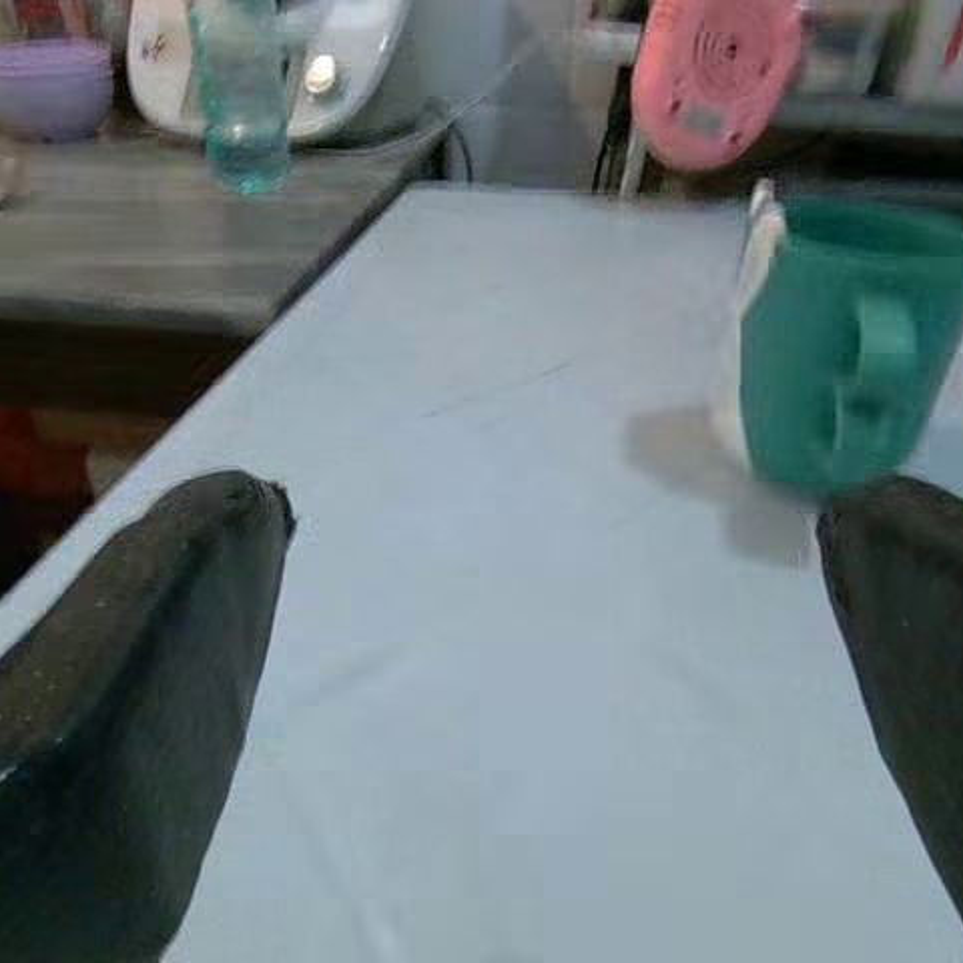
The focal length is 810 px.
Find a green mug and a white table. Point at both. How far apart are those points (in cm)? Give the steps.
Green mug: pixel (853, 342), depth ≈ 25.7 cm
White table: pixel (500, 604), depth ≈ 25.6 cm
Offset in the image plane ≈ 14.0 cm
Depth offset = 25.7 - 25.6 = 0.1 cm
Distance = sqrt(offset in the image plane^2 + depth offset^2) = sqrt(14.0^2 + 0.1^2) = 14.0 cm
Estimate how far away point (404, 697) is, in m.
0.222
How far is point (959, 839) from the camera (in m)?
0.074
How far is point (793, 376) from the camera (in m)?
0.273
